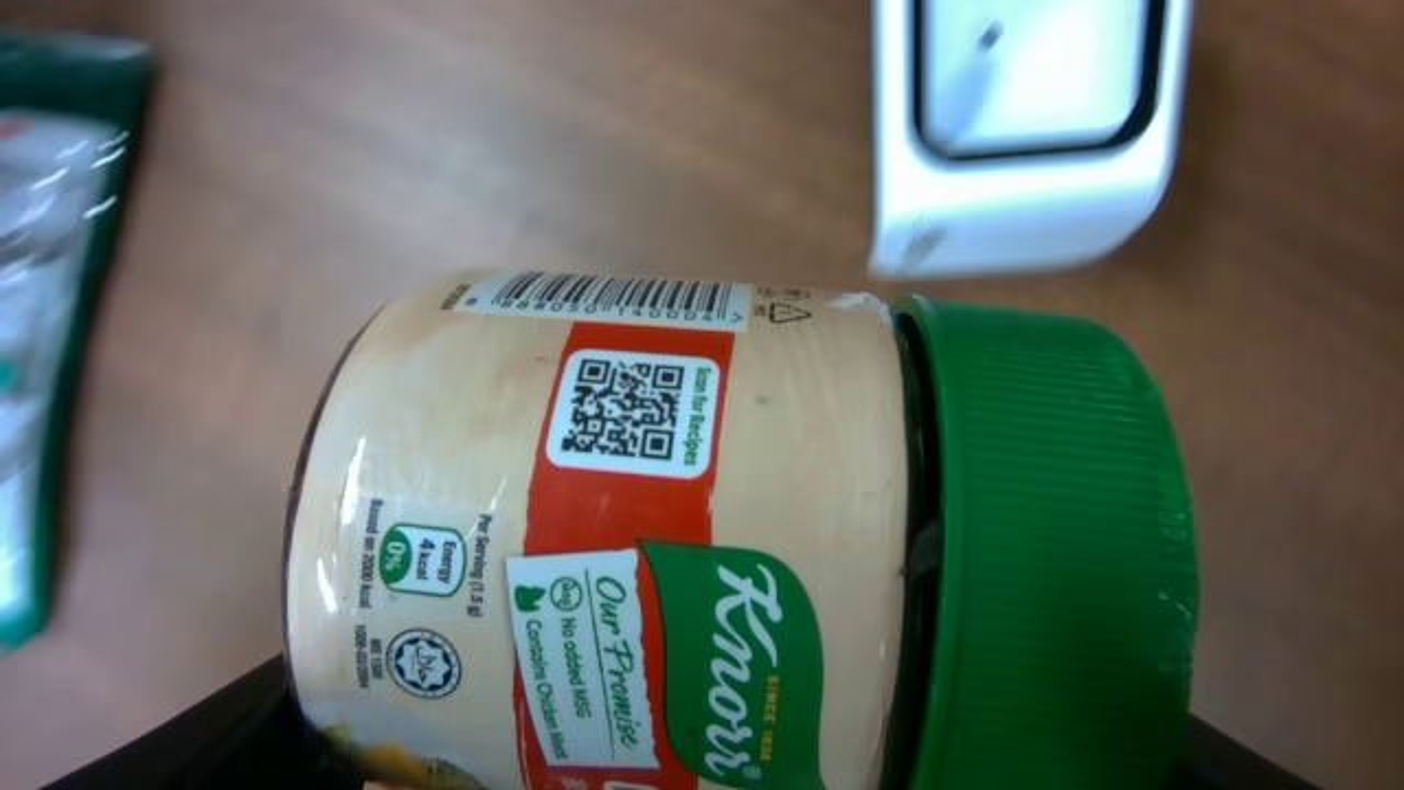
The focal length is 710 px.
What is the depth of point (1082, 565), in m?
0.062
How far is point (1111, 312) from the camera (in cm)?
27.8
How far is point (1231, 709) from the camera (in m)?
0.272
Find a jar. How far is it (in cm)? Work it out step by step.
Pixel: (738, 536)
Edges: (289, 527), (1192, 540)
Apparent span = √((1192 − 289)² + (540 − 527)²) = 903 px
Real span ≈ 8.3 cm
Depth = focal length × real span / apparent span = 710 × 8.3 / 903 = 6.5 cm
